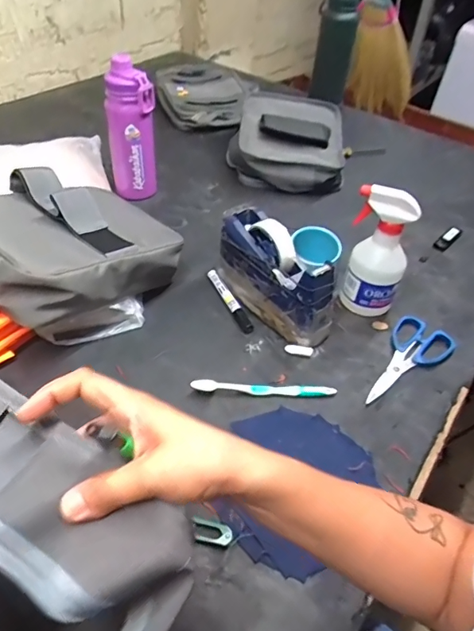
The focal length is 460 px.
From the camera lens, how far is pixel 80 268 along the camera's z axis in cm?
54.7

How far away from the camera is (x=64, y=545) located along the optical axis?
0.852 feet

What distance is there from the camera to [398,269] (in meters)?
0.65

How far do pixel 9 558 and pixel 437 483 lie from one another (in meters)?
1.46

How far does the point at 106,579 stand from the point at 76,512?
40 millimetres

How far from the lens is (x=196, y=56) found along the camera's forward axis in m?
1.51

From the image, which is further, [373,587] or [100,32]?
[100,32]

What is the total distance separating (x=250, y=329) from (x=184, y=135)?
620mm

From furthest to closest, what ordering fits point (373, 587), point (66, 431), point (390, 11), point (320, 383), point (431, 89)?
point (431, 89), point (390, 11), point (320, 383), point (373, 587), point (66, 431)

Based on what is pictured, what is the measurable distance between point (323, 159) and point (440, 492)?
110.0cm

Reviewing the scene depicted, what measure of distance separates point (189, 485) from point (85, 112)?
1.12 m

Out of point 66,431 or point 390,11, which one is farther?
point 390,11

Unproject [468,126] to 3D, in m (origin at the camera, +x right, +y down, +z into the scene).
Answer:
(0.883, -0.719, 1.748)

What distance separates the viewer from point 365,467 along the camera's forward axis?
50.7 centimetres

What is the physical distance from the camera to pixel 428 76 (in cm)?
210.8

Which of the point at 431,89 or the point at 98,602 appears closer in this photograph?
the point at 98,602

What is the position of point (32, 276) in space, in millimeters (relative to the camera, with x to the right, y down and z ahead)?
(-226, -43, 507)

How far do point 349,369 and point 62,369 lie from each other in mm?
374

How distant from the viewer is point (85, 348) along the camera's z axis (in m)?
0.61

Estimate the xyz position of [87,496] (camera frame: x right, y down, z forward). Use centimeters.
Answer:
(-8.7, 10.5, 26.6)

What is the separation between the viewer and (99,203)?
642 mm

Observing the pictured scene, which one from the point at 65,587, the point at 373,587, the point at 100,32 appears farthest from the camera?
the point at 100,32

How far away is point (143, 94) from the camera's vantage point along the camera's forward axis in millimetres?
754
